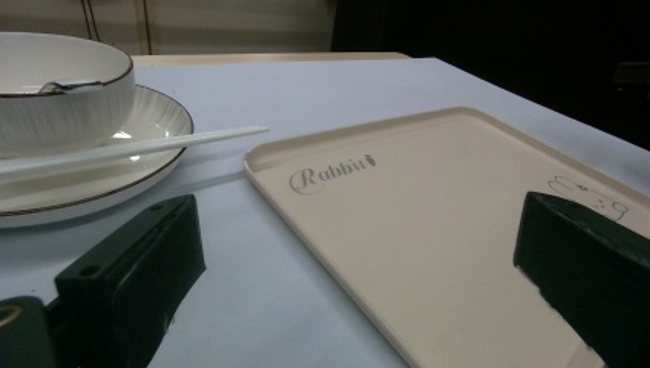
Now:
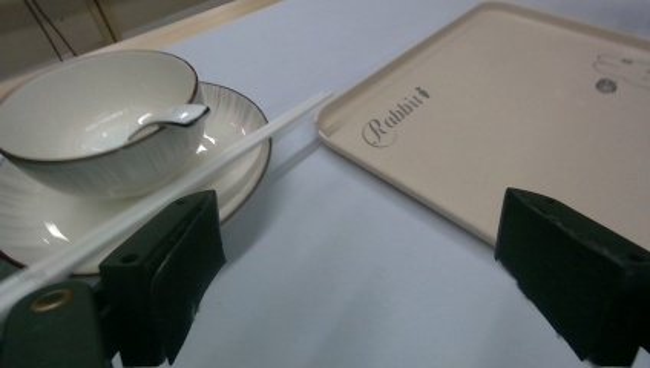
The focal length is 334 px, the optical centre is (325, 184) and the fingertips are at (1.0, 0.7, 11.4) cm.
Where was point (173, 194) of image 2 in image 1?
[53, 165]
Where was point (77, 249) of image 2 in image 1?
out of view
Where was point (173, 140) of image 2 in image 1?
[68, 110]
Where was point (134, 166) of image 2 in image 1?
[10, 121]
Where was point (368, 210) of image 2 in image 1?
[255, 246]
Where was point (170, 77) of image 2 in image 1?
[100, 63]
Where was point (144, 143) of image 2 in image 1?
[28, 100]
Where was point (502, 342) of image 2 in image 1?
out of view
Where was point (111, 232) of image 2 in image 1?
out of view
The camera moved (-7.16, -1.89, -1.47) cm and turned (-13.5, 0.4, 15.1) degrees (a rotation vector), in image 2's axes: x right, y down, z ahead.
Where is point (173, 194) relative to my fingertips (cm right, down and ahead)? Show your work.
Match in image 1: (53, 165)
Lens distortion: small
Corrected for the turn = (53, 165) rotated by (13.5, -0.4, -15.1) degrees = (39, 159)
Shift in x = 39 − 173 = -134 px
Pixels from centre = 39 − 325 = -286 px
Depth = (focal length × move right − pixels from centre × move ahead) ÷ shift = (334 × (-7.16) − (-286) × (-1.47)) ÷ (-134) = (-2391.44 − 420.42) ÷ (-134) = -2811.86 ÷ (-134) = 21.0 cm
Right of the camera = (x − centre x) × depth ÷ focal length = (173 − 325) × 21.0 ÷ 334 = -9.6 cm
Down from the camera = (y − centre y) × depth ÷ focal length = (194 − 184) × 21.0 ÷ 334 = 0.6 cm
From the fingertips = (right, down, depth) − fingertips = (-9.6, 0.6, 21.0) − (1.0, 0.7, 11.4) = (-10.6, -0.1, 9.6) cm
Between the fingers? no
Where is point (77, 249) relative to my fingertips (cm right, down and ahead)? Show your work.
Match in image 1: out of view, so can't triangulate
Depth ≈ 19.6 cm
Right of the camera ≈ -14.7 cm
Down from the camera ≈ 3.9 cm
From the fingertips = (right, down, depth) − fingertips = (-14.7, 3.9, 19.6) − (1.0, 0.7, 11.4) = (-15.7, 3.2, 8.2) cm
Between the fingers? no
